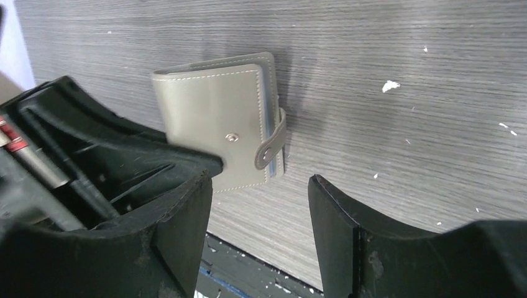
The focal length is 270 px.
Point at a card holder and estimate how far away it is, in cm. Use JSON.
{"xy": [224, 117], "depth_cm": 18.7}
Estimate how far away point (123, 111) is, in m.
0.347
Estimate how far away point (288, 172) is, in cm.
23.2
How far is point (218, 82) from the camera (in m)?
0.173
